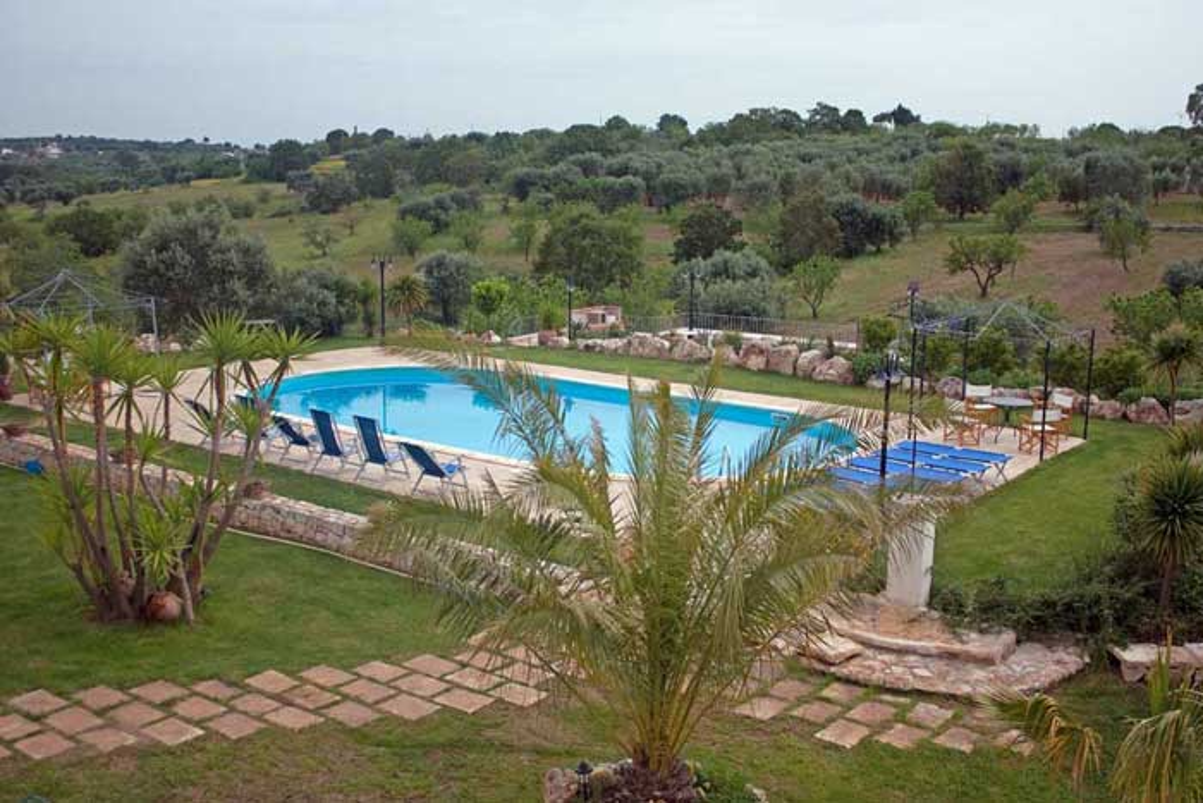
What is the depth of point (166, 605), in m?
8.008
